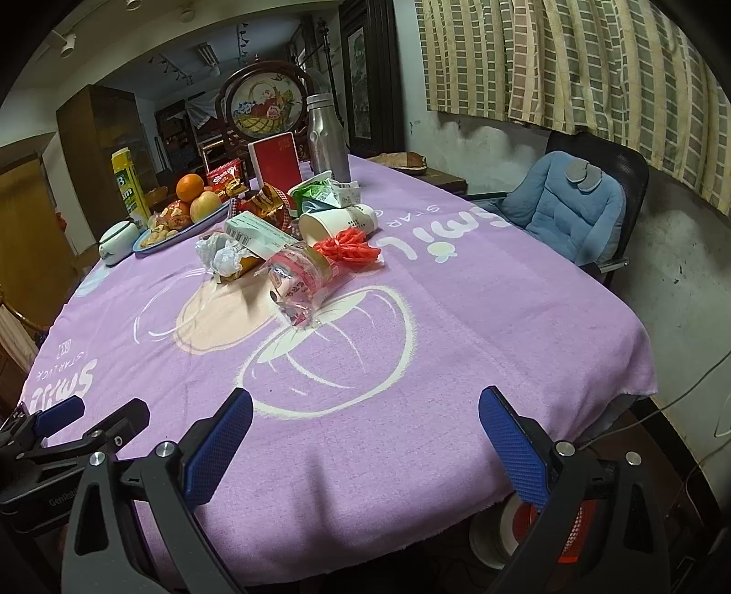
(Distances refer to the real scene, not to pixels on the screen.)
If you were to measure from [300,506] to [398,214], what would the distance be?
0.381 meters

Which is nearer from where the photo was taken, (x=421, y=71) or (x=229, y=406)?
(x=229, y=406)

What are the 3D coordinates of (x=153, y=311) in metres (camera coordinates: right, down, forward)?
(-0.298, 0.000, 0.311)

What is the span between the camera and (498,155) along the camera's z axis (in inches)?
40.84

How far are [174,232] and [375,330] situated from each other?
531 mm

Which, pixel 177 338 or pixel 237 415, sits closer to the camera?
pixel 237 415

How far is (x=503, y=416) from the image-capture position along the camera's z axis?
0.296 feet

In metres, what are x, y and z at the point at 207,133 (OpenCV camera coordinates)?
(-2.600, -2.903, 3.366)

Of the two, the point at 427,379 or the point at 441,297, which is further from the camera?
the point at 441,297

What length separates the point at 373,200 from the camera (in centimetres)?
46.7

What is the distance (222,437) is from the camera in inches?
3.19

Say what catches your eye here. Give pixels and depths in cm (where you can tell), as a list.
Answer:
- red snack bag (265, 203): 33.6 cm
- crumpled white bag (219, 253): 30.5 cm
- tipped paper cup (338, 224): 31.9 cm
- blue-cushioned chair (567, 205): 63.2 cm
- bin (516, 525)
- green wrapper (320, 192): 35.8 cm

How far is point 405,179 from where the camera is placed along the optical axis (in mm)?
529

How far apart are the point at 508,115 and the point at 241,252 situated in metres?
0.975

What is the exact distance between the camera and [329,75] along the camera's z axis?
1.805 metres

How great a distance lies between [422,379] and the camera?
0.615ft

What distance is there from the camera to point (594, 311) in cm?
19.8

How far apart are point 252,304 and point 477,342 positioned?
0.224 meters
